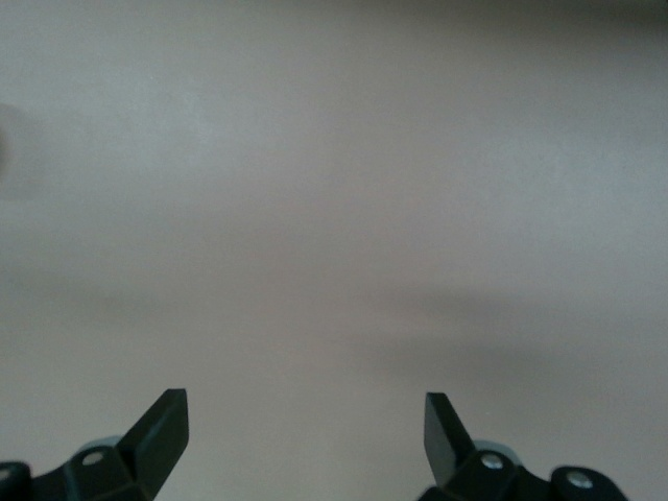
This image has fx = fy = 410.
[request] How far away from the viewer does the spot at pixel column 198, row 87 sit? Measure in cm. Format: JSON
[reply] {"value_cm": 50.9}
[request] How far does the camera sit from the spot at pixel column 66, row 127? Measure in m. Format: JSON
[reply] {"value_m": 0.513}
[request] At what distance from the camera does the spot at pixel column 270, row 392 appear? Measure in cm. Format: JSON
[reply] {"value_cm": 56.6}
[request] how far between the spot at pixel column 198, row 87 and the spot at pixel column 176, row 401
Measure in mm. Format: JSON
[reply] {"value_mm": 469}
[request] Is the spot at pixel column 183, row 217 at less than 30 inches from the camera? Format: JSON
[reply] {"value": true}
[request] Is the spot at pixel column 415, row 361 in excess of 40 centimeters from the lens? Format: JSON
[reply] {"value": true}
